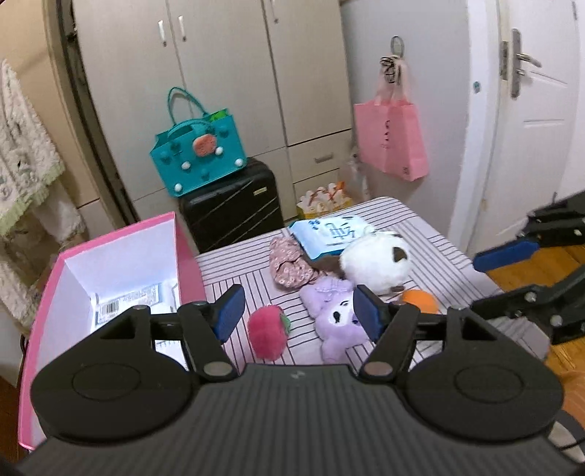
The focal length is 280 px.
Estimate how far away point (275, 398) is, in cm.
5.0
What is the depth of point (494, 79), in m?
0.553
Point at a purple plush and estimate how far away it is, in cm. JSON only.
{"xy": [336, 318], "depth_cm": 27.2}
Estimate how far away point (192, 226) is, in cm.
90.2
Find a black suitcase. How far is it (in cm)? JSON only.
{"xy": [234, 208], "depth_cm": 94.2}
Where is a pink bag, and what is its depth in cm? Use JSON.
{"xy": [392, 139], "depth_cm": 89.5}
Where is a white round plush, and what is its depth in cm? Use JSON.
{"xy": [376, 262], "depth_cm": 30.0}
